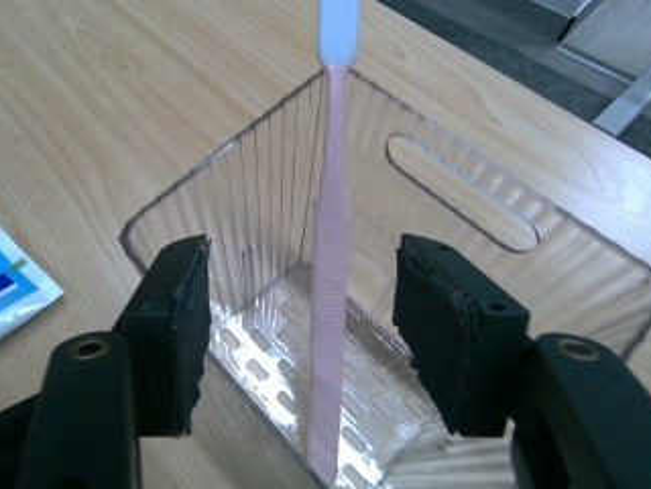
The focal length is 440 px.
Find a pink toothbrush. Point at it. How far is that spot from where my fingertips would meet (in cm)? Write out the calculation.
Where the fingertips would meet: pixel (300, 278), depth ~ 11.2 cm
Pink toothbrush: pixel (328, 276), depth ~ 13.8 cm
Ahead = object depth - fingertip depth = 13.8 - 11.2 = 2.6 cm
Right of the fingertips ~ 1.1 cm
Down from the fingertips ~ 0.1 cm
Total distance = sqrt(ahead**2 + right**2 + down**2) = sqrt(2.6**2 + 1.1**2 + 0.1**2) = 2.8 cm
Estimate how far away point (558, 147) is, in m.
0.278
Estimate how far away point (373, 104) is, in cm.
13.9
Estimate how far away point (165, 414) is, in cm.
7.7
